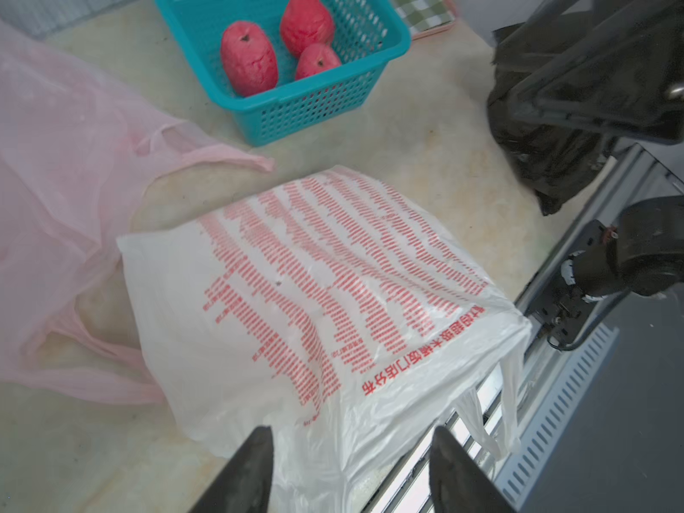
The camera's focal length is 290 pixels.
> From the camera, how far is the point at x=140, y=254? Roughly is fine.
About 0.25 metres from the camera.
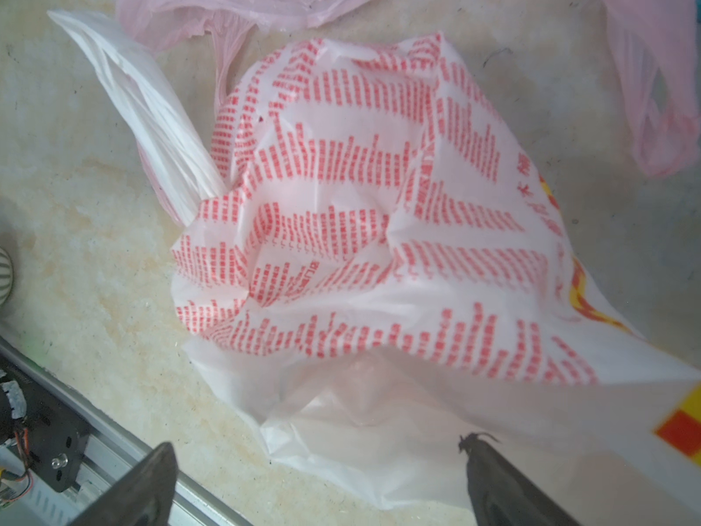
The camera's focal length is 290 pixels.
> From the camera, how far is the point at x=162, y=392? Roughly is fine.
About 0.24 metres from the camera.
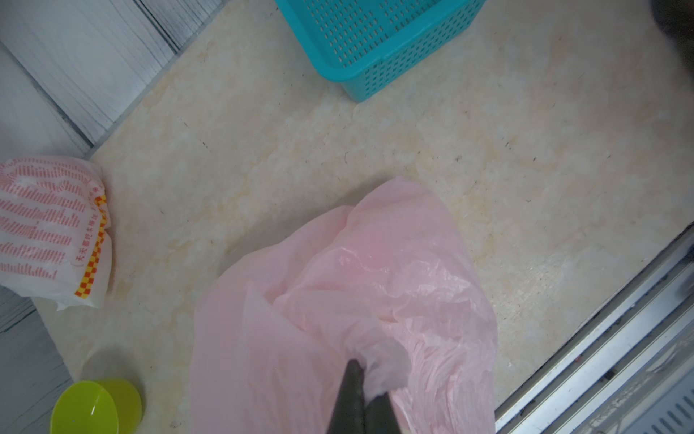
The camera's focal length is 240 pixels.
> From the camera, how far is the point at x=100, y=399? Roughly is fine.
About 0.36 metres from the camera.
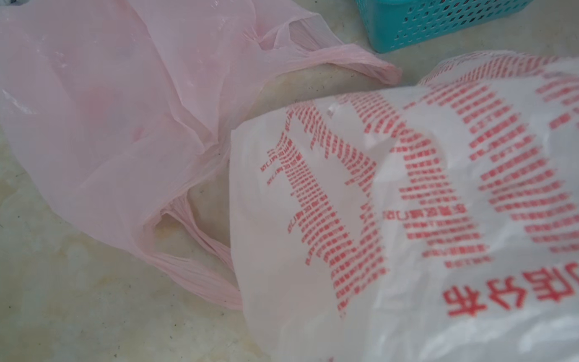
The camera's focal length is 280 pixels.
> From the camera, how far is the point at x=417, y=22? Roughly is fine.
About 0.29 metres from the camera.
